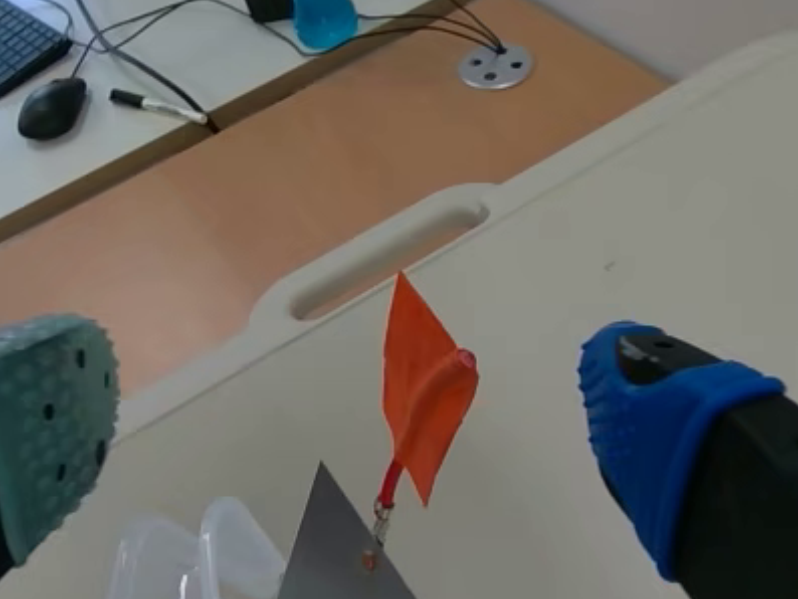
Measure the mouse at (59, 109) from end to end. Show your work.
True size ≈ 6.2 cm
Endpoints: (21, 109), (81, 109)
Size in the image = 81 − 21 = 60 px
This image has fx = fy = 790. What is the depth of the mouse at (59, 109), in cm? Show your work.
Distance from the camera = focal length × true size / size in the image = 790 × 6.2 / 60 = 81.6 cm
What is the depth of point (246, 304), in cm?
65.1
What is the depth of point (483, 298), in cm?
33.5
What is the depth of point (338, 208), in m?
0.702
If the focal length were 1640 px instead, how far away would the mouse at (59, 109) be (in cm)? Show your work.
Distance from the camera = focal length × true size / size in the image = 1640 × 6.2 / 60 = 169.5 cm
